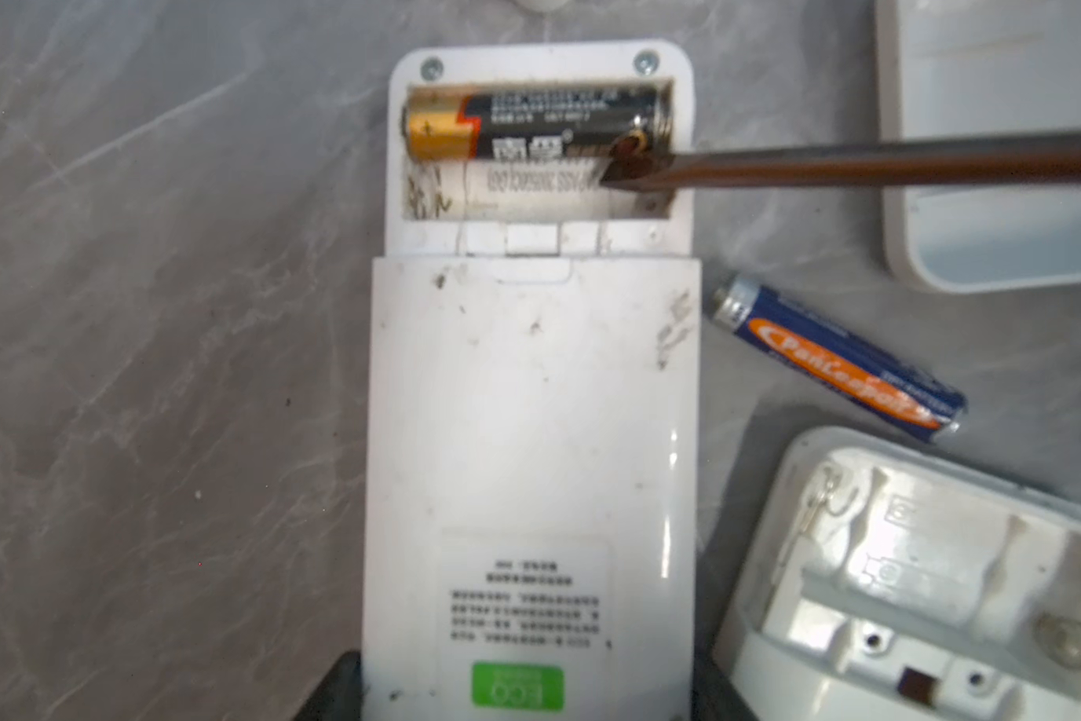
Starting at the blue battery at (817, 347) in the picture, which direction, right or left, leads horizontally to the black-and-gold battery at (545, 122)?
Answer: left
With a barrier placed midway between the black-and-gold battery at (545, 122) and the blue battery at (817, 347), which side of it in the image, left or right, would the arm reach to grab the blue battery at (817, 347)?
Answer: right
